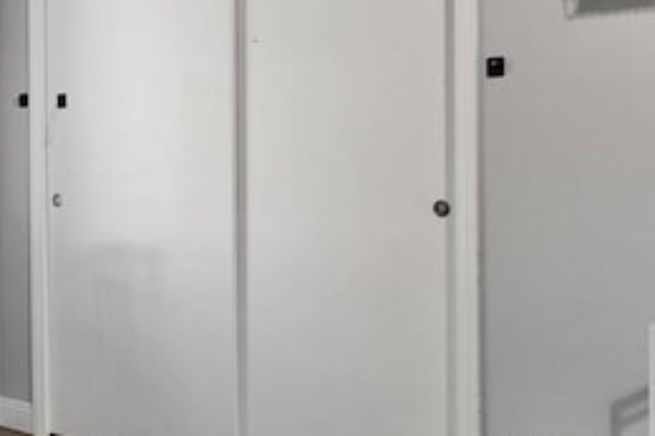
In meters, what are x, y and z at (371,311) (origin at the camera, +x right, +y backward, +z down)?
(0.12, -2.64, 0.31)

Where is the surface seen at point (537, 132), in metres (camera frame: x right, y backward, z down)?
(0.58, -2.38, -0.25)

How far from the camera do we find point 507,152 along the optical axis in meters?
2.41

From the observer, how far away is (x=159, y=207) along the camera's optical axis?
2.93m

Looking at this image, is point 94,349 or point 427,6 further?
point 94,349

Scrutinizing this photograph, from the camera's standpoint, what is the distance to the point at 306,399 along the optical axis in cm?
276

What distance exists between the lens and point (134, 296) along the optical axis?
2986mm

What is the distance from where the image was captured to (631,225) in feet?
7.57

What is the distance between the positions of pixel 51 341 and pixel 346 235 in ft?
4.54

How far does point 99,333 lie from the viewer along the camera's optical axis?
305 centimetres

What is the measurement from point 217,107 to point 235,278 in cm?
64

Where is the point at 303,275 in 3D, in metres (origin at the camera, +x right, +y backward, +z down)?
(-0.10, -2.74, 0.20)

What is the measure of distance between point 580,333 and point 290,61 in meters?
1.24

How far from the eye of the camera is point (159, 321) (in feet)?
9.70

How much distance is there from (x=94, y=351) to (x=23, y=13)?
4.81ft

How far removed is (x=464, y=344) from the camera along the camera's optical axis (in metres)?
2.47

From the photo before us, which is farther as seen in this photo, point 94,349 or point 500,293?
point 94,349

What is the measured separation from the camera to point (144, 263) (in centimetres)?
296

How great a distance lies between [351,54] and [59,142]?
1.30 metres

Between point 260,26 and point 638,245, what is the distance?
1.38 m

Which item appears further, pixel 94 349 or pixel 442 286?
pixel 94 349
